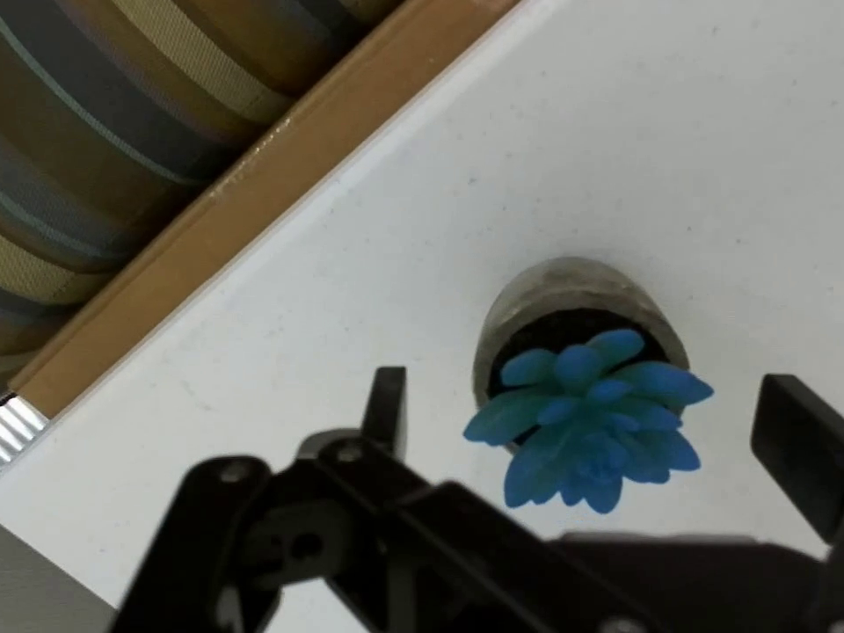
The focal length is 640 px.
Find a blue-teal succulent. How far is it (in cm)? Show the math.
Position in the image: (602, 403)
Endpoints: (513, 457), (689, 372)
Size in the image = sqrt((689 - 513)^2 + (457 - 372)^2) = 195 px
Physical size: about 4.9 cm
Distance from the camera = focal length * physical size / size in the image = 640 * 4.9 / 195 = 16.1 cm
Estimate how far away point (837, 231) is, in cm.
21.4
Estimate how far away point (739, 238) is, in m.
0.218
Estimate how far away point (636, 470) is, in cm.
16.2
